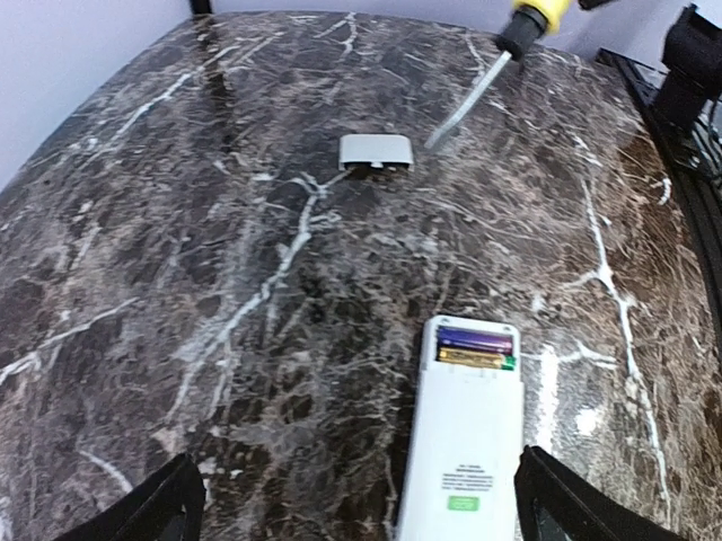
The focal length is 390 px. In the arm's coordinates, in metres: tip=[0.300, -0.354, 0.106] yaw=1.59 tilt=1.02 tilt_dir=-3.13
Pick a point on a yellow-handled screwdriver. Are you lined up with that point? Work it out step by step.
Yellow-handled screwdriver: pixel (537, 17)
Spot straight below the gripper: (358, 490)
Offset right in the picture: about 0.063 m
Offset up in the picture: about 0.122 m
Picture right, in the arm's axes = (cos(yaw), sin(yaw)) = (cos(1.59), sin(1.59)) = (-0.019, 1.000)
Picture up, in the arm's axes = (-sin(yaw), cos(yaw)) = (-1.000, -0.019)
Move = offset right * picture right + offset up * picture up = 0.063 * (-0.019, 1.000) + 0.122 * (-1.000, -0.019) = (-0.123, 0.061) m
Goal = tip + move = (0.300, -0.354) + (-0.123, 0.061) = (0.177, -0.293) m
Distance to move = sqrt((-0.123)^2 + 0.061^2) = 0.137 m
Lined up (within 0.02 m)? 0.137 >= 0.02, so no
